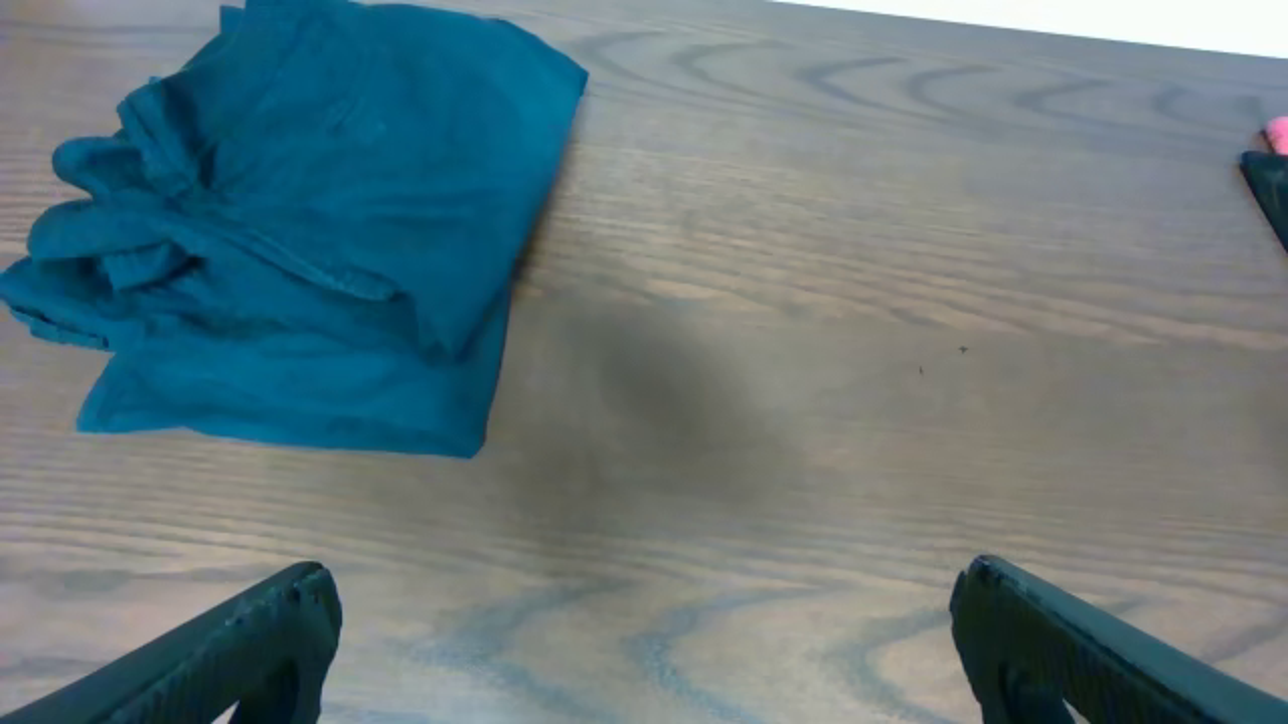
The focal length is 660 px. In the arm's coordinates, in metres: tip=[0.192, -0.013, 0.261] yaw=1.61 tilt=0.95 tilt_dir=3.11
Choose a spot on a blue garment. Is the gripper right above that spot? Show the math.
Blue garment: at (363, 222)
Where the gripper would land: (585, 679)
Error right in the picture ≈ -0.149 m
Error up in the picture ≈ 0.242 m
Picture right, in the arm's axes = (cos(yaw), sin(yaw)) = (cos(1.61), sin(1.61)) = (-0.039, 0.999)
Picture up, in the arm's axes = (-sin(yaw), cos(yaw)) = (-0.999, -0.039)
Move = error right × picture right + error up × picture up = -0.149 × (-0.039, 0.999) + 0.242 × (-0.999, -0.039) = (-0.236, -0.158) m
Goal = tip + move = (0.192, -0.013) + (-0.236, -0.158) = (-0.044, -0.171) m
Length of the move = √((-0.236)² + (-0.158)²) = 0.284 m
Lined up (within 0.02 m)? 0.284 ≥ 0.02, so no
